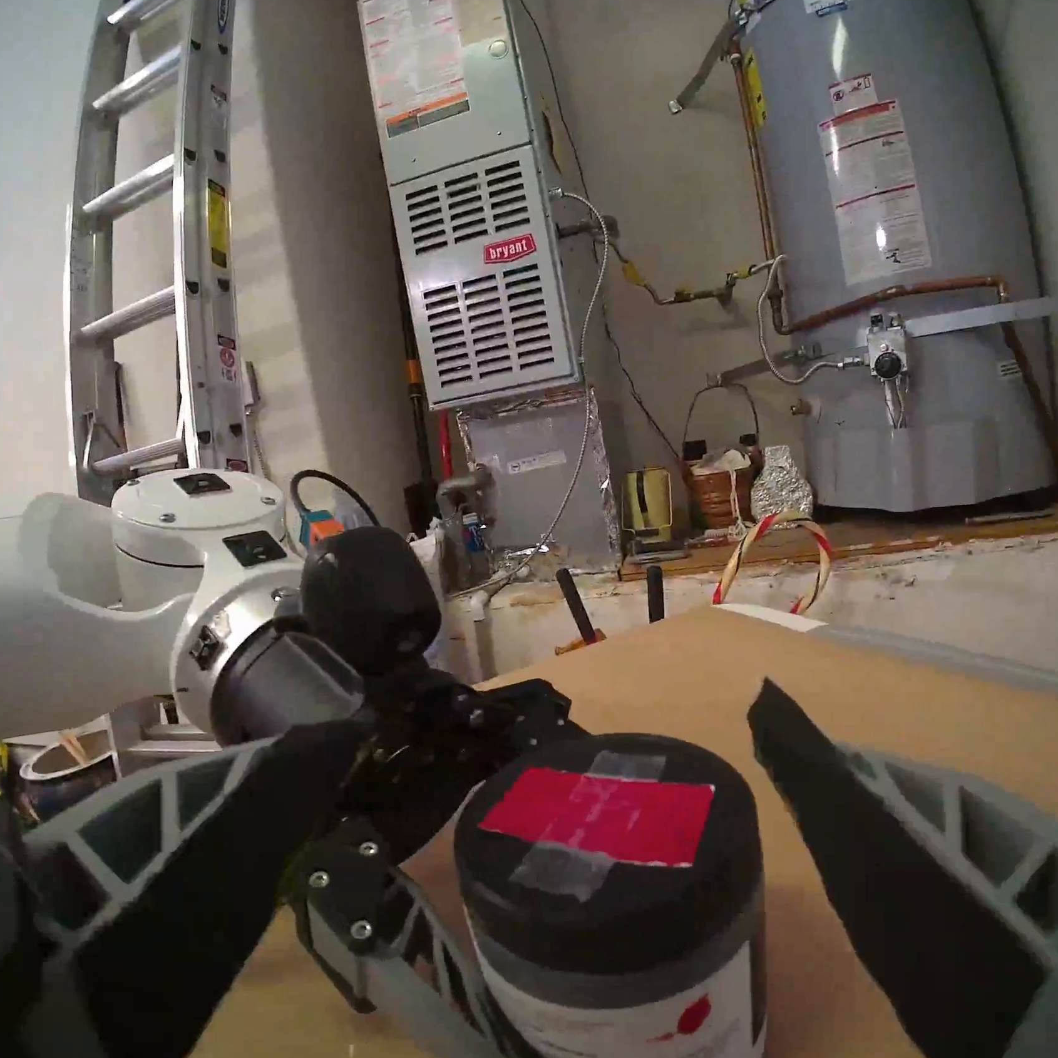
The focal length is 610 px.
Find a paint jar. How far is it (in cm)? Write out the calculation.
Position in the image: (611, 859)
Endpoints: (477, 957), (763, 919)
Size in the image = √((763 - 477)² + (957 - 919)²) = 289 px
Physical size ≈ 6.5 cm
Depth = focal length × physical size / size in the image = 610 × 6.5 / 289 = 13.7 cm
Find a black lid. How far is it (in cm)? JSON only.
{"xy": [644, 915], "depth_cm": 11.3}
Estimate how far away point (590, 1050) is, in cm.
12.0
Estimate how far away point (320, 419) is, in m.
1.457
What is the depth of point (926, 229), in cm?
119.0
